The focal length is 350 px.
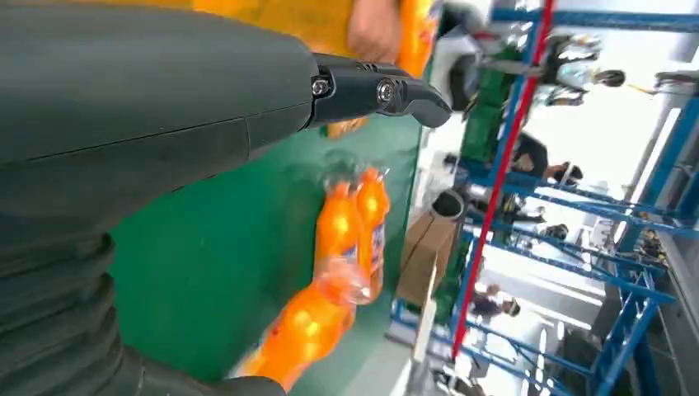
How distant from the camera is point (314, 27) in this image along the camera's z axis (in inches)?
16.75

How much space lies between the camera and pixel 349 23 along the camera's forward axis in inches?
18.77

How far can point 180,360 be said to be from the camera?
39.0 cm

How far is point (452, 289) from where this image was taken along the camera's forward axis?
9.842 ft
